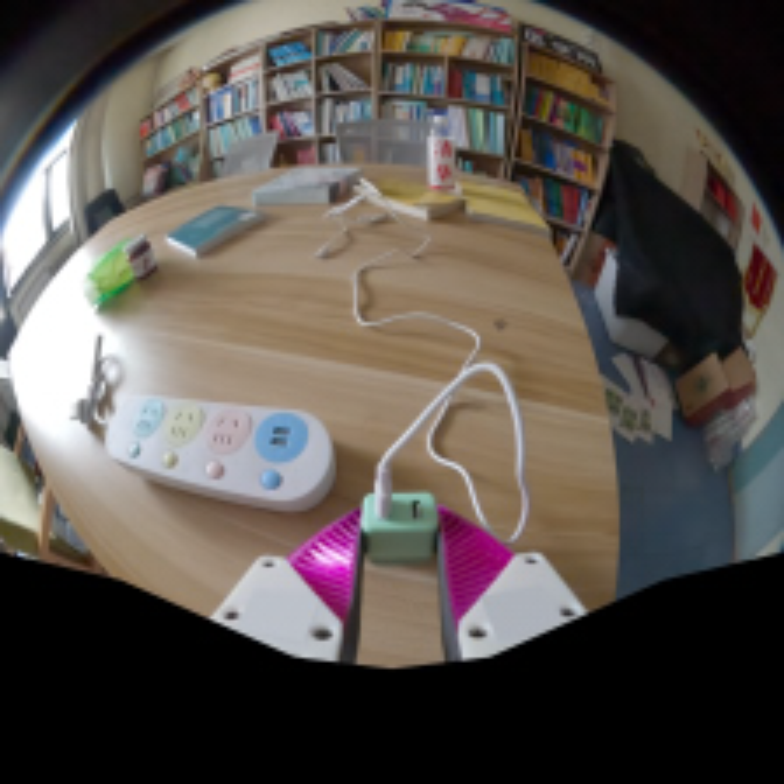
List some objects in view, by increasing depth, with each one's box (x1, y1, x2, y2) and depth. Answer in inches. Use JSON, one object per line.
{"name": "white power strip", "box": [105, 396, 336, 511], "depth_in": 7.7}
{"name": "white charging cable", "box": [315, 178, 430, 259], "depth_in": 17.4}
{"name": "white bottle", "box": [427, 116, 455, 189], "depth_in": 18.7}
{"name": "blue book", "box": [168, 206, 262, 256], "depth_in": 19.2}
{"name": "yellow book", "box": [354, 178, 466, 220], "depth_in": 19.9}
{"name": "yellow book", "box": [458, 182, 550, 238], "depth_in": 21.9}
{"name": "gray chair", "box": [336, 119, 430, 168], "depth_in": 43.2}
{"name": "gray chair", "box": [220, 133, 276, 178], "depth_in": 58.9}

